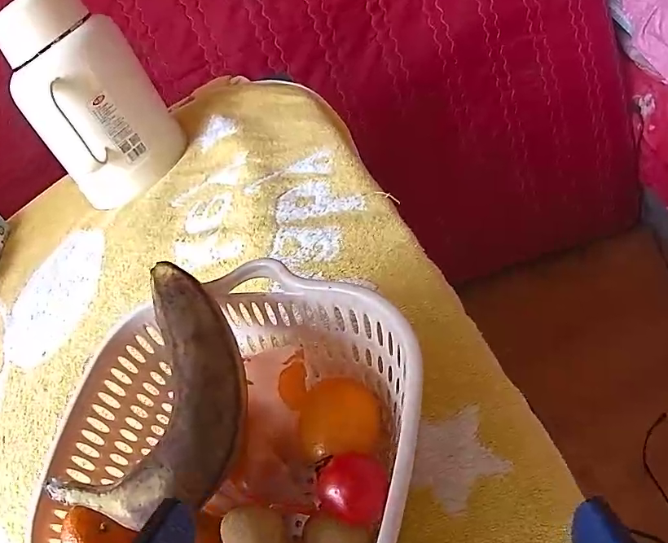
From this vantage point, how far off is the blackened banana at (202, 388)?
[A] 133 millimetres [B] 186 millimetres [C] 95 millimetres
[B]

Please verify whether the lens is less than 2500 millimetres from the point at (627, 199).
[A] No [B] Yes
[B]

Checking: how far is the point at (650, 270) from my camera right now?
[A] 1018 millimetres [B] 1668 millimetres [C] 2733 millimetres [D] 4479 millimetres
[A]

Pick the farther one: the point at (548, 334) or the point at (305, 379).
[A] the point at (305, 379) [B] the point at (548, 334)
[B]

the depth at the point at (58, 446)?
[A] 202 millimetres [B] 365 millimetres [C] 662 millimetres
[A]

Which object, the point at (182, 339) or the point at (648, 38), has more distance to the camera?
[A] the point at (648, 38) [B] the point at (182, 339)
[A]

